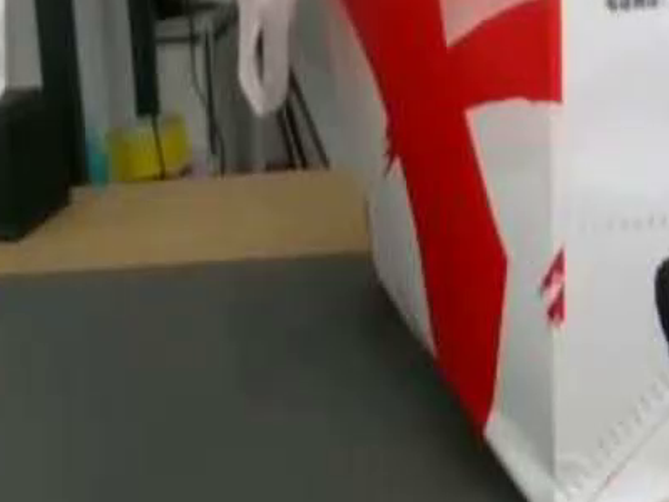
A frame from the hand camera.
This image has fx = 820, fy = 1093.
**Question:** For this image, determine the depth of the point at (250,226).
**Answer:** about 737 millimetres

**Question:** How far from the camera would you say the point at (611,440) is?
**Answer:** about 334 millimetres

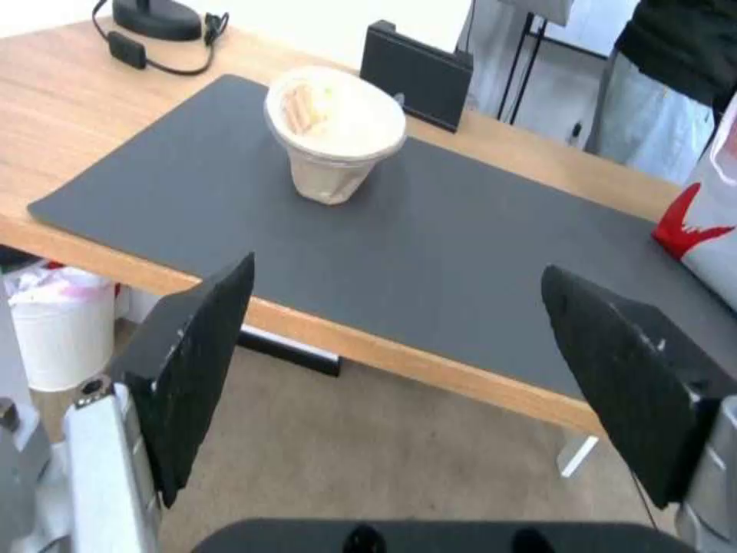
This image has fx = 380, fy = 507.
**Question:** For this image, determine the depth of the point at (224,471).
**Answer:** about 1035 millimetres

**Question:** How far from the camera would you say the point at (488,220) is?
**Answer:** about 484 millimetres

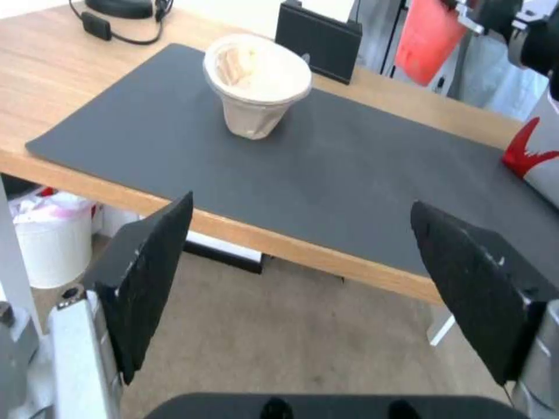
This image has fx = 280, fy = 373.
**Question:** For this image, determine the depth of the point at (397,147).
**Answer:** about 507 millimetres

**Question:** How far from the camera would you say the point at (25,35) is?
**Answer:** about 459 millimetres

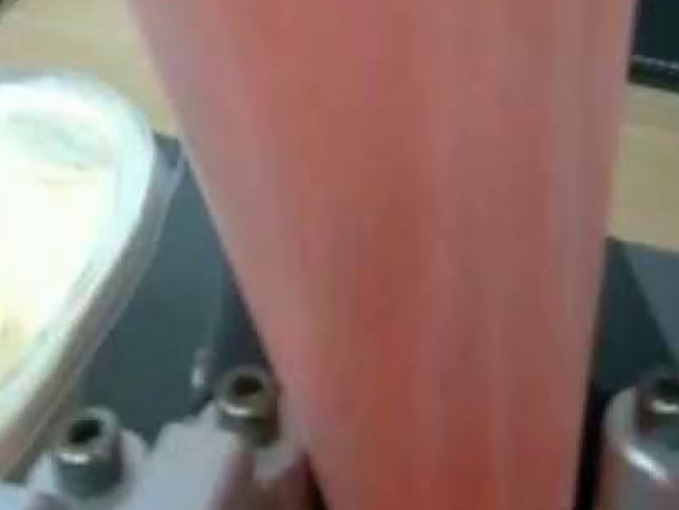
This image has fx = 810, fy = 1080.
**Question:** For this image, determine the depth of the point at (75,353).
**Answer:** about 150 millimetres

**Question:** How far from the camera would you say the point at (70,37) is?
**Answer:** about 460 millimetres

